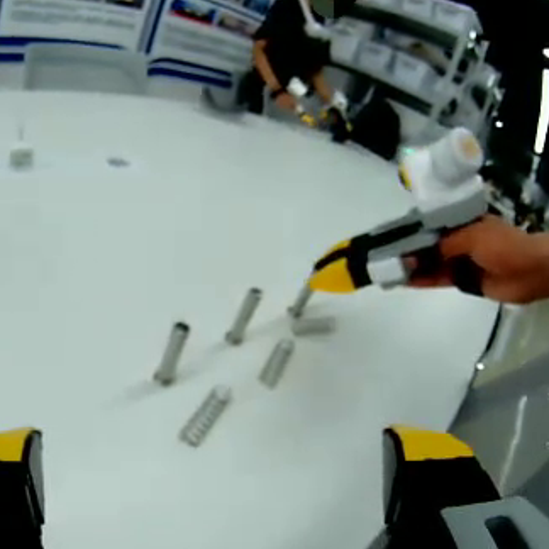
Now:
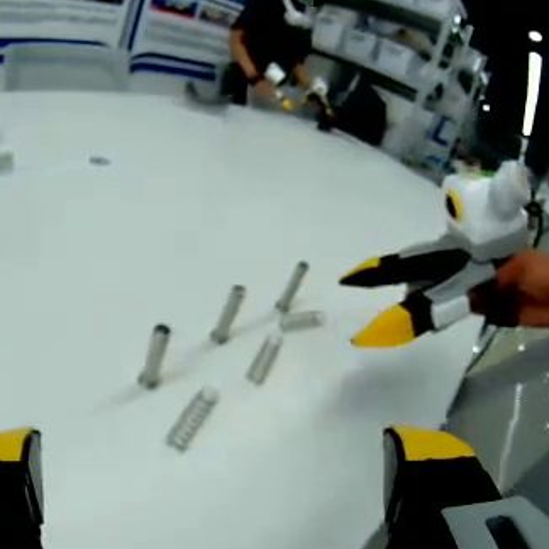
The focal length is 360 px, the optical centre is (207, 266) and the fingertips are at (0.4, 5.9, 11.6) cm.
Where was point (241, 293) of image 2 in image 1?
[258, 296]
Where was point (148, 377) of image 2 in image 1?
[163, 374]
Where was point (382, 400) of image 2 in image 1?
[389, 407]
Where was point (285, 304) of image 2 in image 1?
[298, 309]
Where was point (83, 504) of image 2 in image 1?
[92, 499]
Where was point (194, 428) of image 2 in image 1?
[207, 426]
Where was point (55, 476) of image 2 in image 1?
[65, 470]
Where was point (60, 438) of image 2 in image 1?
[68, 433]
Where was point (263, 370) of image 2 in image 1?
[275, 372]
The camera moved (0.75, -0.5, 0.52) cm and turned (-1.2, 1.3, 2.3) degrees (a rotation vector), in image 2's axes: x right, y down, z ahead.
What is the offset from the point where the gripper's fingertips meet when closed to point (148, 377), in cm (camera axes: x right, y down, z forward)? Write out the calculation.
Match in image 1: (163, 374)
Lens distortion: too large to triangulate
Estimated depth ≈ 25.0 cm
Right of the camera ≈ -4.3 cm
Down from the camera ≈ 8.0 cm
Offset = (right, down, depth) - fingertips = (-4.3, 8.0, 25.0) - (0.4, 5.9, 11.6) = (-4.7, 2.1, 13.4) cm
Between the fingers? no
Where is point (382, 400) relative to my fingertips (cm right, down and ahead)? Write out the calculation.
Match in image 1: (389, 407)
Lens distortion: too large to triangulate
Estimated depth ≈ 30.1 cm
Right of the camera ≈ 16.8 cm
Down from the camera ≈ 13.0 cm
Offset = (right, down, depth) - fingertips = (16.8, 13.0, 30.1) - (0.4, 5.9, 11.6) = (16.4, 7.1, 18.5) cm
Between the fingers? no
